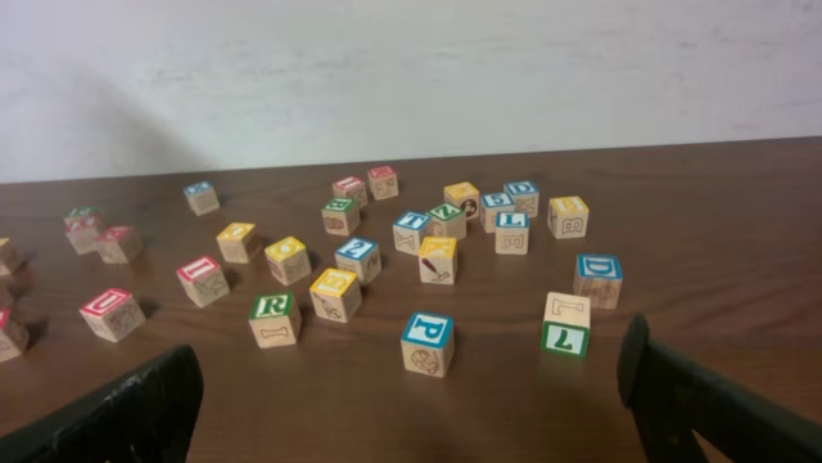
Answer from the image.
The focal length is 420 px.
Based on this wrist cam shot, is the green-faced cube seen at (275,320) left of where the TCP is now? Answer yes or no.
Yes
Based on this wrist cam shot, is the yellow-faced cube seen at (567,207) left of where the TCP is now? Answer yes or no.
No
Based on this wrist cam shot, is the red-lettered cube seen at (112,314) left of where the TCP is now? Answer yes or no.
Yes
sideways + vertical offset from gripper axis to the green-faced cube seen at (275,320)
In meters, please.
To line the gripper up with the green-faced cube seen at (275,320) in its own frame, it should move 0.101 m to the left and 0.122 m down.
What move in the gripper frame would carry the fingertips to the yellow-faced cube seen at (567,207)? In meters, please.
It's 0.153 m to the right, 0.077 m down and 0.306 m forward.
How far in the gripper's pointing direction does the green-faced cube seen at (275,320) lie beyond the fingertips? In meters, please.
Close to 0.186 m.
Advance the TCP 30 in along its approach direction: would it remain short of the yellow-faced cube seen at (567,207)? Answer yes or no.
No
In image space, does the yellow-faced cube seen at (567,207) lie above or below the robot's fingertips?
The yellow-faced cube seen at (567,207) appears above the robot's fingertips in the camera image.
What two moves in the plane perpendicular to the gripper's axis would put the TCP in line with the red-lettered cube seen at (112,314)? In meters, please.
In gripper coordinates, pointing the fingers straight at the red-lettered cube seen at (112,314) calls for a shift of 0.243 m to the left and 0.133 m down.
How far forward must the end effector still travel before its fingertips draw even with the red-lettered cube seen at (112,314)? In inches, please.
About 8.1 in, forward only.
